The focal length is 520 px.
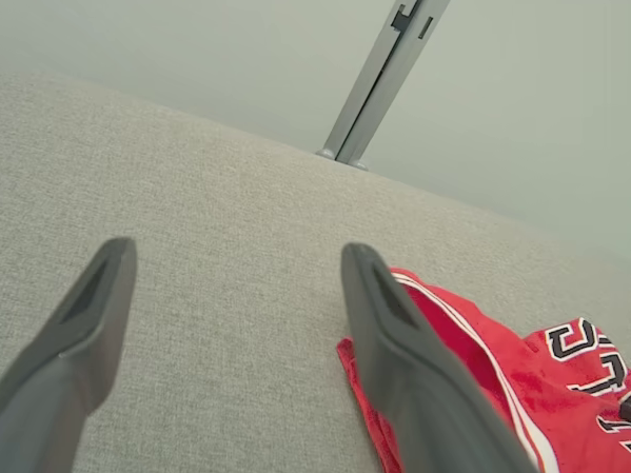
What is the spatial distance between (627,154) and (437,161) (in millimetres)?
344

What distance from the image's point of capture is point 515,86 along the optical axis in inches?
36.16

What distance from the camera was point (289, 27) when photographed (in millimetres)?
798

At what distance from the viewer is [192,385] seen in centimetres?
24.6

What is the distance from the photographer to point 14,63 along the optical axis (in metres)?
0.441

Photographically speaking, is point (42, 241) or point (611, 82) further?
point (611, 82)

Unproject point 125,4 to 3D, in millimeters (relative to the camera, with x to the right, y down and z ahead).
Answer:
(-283, -353, 732)

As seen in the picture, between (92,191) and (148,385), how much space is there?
15.0 cm

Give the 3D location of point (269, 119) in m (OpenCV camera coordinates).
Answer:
(-0.079, -0.202, 0.880)

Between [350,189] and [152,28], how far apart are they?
0.473 metres

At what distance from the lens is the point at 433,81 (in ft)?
2.930

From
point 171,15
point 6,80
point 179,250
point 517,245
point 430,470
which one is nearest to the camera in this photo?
point 430,470

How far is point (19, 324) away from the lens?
22.4 cm

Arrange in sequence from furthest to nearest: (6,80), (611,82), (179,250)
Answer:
(611,82) > (6,80) > (179,250)

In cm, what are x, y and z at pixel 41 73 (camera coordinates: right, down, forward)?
(-25.6, -15.6, 44.4)

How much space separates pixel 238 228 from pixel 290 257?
4.2cm

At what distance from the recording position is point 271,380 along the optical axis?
0.886ft

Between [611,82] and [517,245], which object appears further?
[611,82]

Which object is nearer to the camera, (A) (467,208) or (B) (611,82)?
(A) (467,208)

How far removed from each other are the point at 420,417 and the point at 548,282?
1.556 ft

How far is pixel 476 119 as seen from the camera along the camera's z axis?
0.942 metres

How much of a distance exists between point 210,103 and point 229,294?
2.010 ft

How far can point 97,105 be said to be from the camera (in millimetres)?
428
